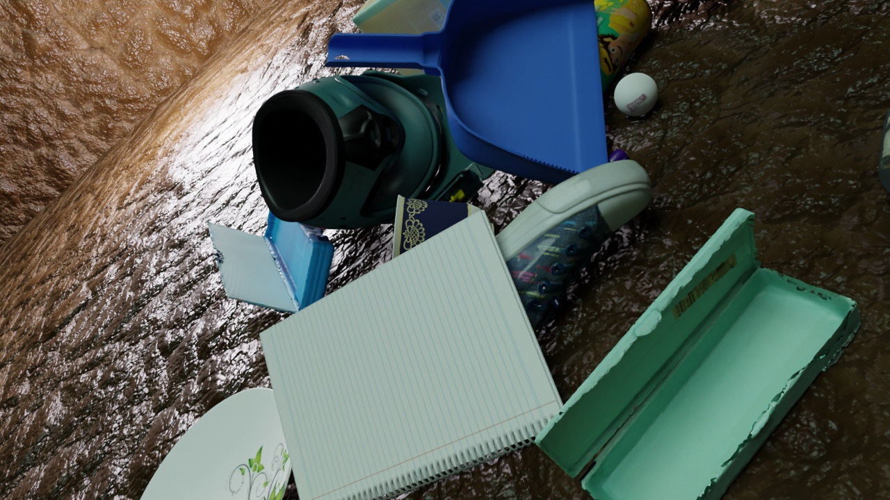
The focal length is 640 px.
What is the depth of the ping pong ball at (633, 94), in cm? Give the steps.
Edges: (635, 72), (635, 117)
Physical size: about 4.3 cm
Size in pixels = 117 - 72 = 45 px
Distance = focal length * physical size / size in pixels = 640 * 4.3 / 45 = 61.2 cm
